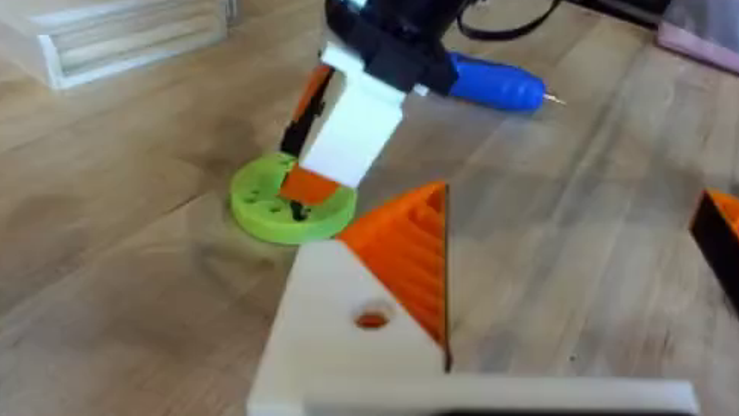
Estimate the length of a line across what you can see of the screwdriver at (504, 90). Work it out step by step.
Real size ≈ 4.4 cm
Opposite edges: (501, 108), (511, 65)
Size in pixels = √((511 - 501)² + (108 - 65)²) = 44 px
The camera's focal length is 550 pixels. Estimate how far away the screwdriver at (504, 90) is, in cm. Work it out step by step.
Depth = focal length · real size / size in pixels = 550 · 4.4 / 44 = 55.0 cm
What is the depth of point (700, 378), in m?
0.354
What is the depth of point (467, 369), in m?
0.329
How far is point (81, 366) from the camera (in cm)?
28.9
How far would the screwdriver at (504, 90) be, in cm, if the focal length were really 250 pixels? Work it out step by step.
Depth = focal length · real size / size in pixels = 250 · 4.4 / 44 = 25.0 cm
